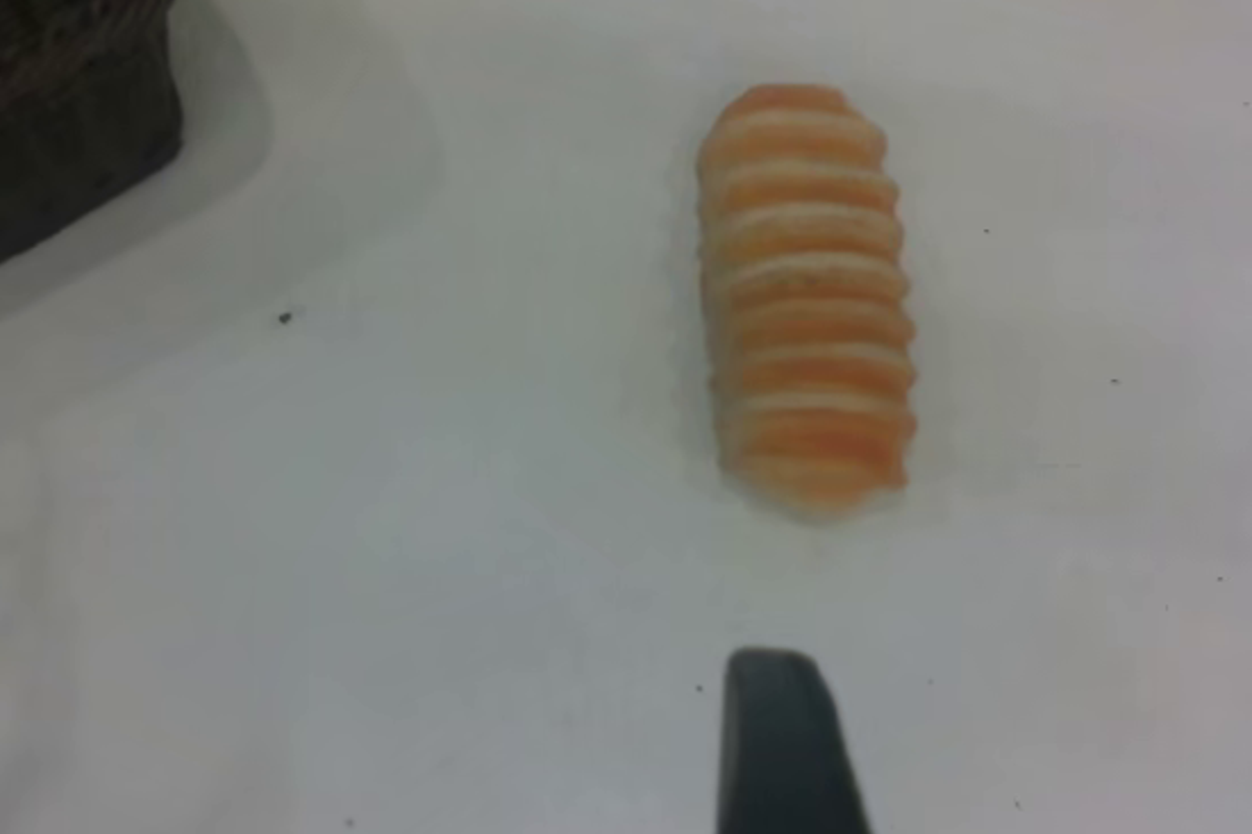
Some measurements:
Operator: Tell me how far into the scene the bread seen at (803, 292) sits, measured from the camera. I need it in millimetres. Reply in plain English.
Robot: It's 426 millimetres away.
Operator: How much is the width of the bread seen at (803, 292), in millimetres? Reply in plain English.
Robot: Just about 64 millimetres.
